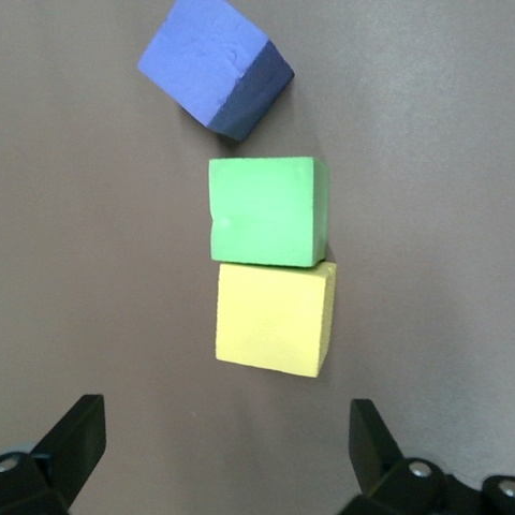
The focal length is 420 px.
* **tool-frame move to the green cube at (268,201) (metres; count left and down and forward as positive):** -0.018, -0.090, +0.075
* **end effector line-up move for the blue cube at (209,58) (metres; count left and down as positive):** +0.015, -0.169
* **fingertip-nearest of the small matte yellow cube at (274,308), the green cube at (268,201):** small matte yellow cube
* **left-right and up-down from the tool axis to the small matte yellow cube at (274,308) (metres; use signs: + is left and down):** -0.022, -0.029
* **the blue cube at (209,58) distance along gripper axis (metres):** 0.082
